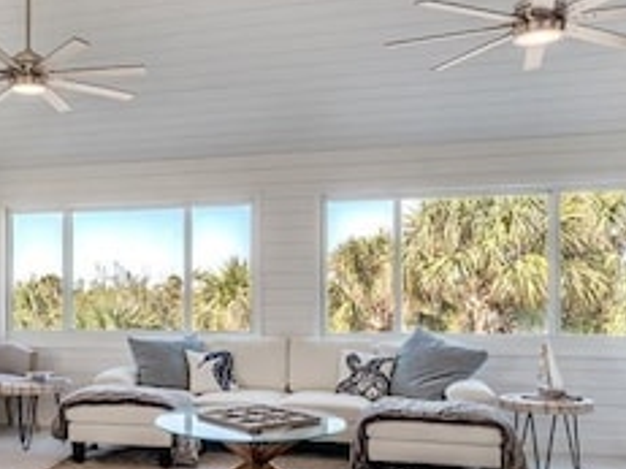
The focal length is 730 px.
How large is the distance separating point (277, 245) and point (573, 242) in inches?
93.8

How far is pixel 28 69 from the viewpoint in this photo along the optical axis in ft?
13.8

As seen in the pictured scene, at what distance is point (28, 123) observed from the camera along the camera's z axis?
20.2 ft

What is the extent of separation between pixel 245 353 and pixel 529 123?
2930 mm

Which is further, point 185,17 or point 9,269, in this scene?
point 9,269

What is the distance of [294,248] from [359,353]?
44.7 inches

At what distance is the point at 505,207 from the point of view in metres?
6.54

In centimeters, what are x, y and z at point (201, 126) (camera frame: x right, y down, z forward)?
(-101, -92, 632)

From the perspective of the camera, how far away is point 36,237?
267 inches

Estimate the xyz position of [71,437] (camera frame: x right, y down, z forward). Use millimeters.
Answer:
(-1805, 1517, 5048)

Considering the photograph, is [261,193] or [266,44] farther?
[261,193]

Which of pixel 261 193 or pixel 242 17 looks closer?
pixel 242 17

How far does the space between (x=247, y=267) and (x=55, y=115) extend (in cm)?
218

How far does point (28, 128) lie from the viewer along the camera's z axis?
6216 mm

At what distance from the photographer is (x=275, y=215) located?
6.60 m

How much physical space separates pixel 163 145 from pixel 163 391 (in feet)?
7.59

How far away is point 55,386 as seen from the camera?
18.8 ft

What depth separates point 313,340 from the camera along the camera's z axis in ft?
21.3

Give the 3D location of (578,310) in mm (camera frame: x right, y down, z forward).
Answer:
(2042, 651, 6397)

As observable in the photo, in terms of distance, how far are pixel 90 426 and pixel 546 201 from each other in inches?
162

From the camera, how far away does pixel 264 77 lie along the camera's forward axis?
5.85 m
